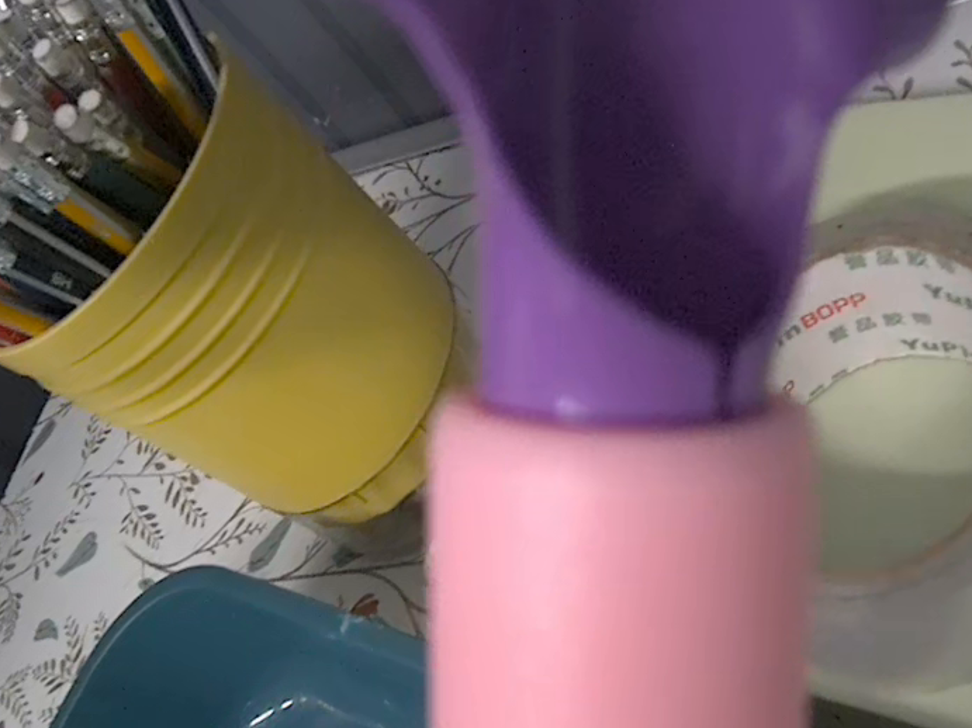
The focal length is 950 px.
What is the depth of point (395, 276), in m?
0.312
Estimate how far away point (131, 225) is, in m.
0.268
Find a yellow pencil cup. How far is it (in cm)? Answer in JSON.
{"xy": [272, 346], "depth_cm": 28.4}
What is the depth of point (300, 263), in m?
0.283
